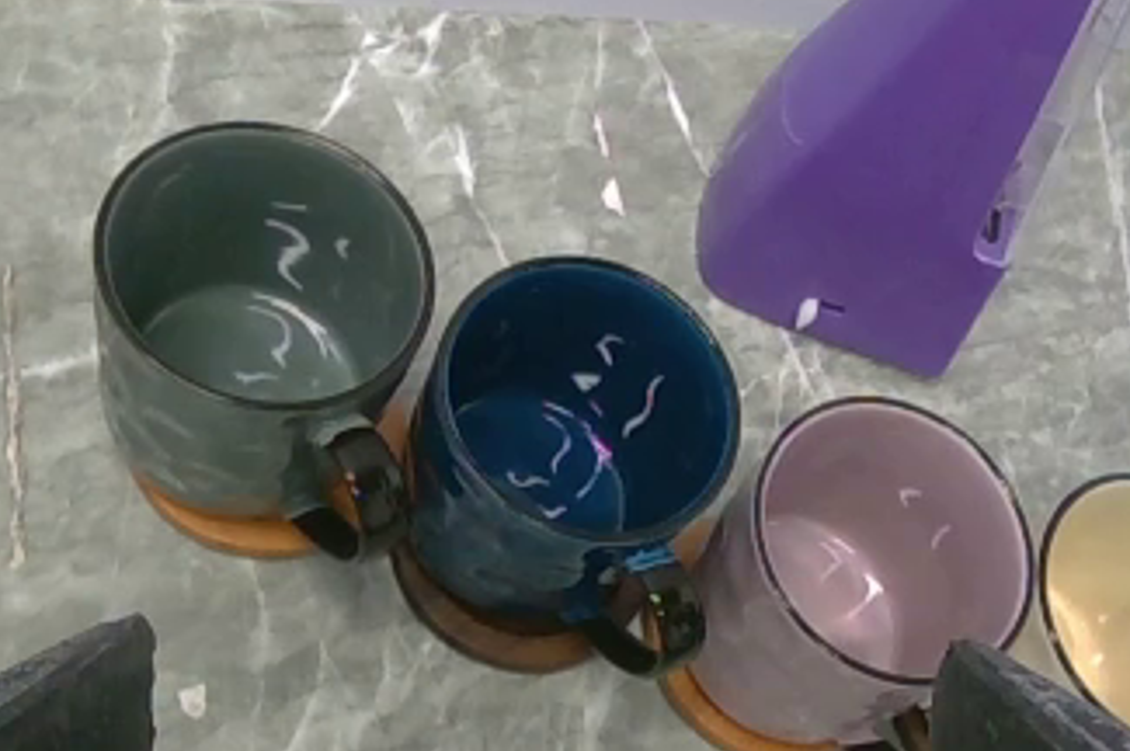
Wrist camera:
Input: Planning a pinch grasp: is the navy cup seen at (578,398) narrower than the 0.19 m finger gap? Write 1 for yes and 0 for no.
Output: 1
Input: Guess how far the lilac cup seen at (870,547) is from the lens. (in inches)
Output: 17.9 in from the camera.
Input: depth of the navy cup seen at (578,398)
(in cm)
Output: About 43.9 cm from the camera.
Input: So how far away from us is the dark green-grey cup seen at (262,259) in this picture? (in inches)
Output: That's 16.4 in.
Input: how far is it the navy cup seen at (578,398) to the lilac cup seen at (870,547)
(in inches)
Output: Around 4.3 in, point to point.
